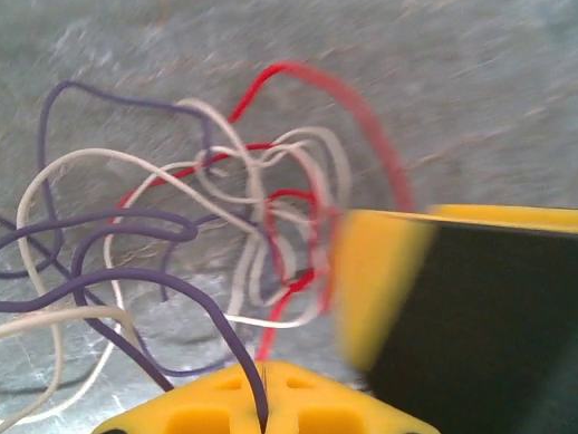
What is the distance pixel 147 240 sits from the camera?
15.5cm

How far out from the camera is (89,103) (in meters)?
0.15

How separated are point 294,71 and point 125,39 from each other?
6.5 cm

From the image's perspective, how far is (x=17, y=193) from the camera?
13.9 centimetres

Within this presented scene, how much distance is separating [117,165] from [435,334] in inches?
4.68

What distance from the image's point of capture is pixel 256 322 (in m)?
0.17

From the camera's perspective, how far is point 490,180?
0.21 meters

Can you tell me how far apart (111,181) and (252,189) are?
0.172 ft

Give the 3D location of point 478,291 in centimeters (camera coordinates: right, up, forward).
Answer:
(3.1, -1.2, 7.5)

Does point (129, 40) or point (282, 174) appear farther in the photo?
point (282, 174)

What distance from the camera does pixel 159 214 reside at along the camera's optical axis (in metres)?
0.16

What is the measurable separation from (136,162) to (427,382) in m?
0.12

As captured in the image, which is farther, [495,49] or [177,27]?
[495,49]

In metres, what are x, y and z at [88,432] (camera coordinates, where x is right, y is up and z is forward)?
(-0.071, -0.076, 0.148)

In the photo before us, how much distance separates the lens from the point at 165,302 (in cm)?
15.8

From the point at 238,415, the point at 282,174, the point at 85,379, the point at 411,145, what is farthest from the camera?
the point at 411,145

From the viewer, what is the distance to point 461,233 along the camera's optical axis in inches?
3.01
